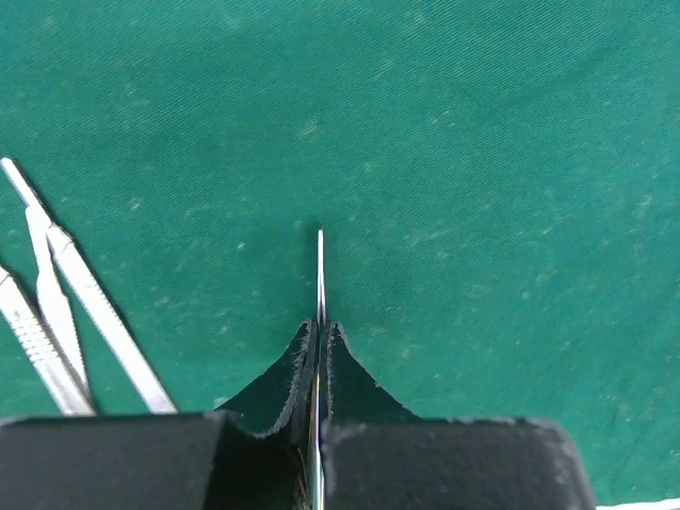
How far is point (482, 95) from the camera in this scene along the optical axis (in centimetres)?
13.0

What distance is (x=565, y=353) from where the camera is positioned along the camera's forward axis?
18.2 cm

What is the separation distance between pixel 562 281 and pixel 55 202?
0.182 m

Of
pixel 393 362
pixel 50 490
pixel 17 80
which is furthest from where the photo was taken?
pixel 393 362

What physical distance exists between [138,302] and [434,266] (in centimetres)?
10.9

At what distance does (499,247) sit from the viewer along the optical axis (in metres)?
0.153

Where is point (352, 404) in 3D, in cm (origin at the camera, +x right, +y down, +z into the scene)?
(0.1, 2.7, 7.8)

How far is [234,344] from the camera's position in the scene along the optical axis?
0.161 metres

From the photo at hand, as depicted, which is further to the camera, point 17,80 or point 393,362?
point 393,362

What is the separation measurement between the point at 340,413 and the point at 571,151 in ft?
0.397

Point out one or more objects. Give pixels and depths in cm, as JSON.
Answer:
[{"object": "thin steel instrument", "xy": [320, 278], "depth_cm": 15.2}, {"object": "green cloth", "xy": [478, 159], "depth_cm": 13.9}]

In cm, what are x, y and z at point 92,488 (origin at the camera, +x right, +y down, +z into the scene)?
(-1.9, 1.7, 3.0)

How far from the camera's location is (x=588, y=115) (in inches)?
5.34

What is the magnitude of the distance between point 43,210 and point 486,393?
0.186 meters

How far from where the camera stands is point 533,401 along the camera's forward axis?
0.635 ft

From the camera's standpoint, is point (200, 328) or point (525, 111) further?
point (200, 328)

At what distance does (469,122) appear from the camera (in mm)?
133

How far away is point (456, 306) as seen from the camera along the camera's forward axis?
0.162m
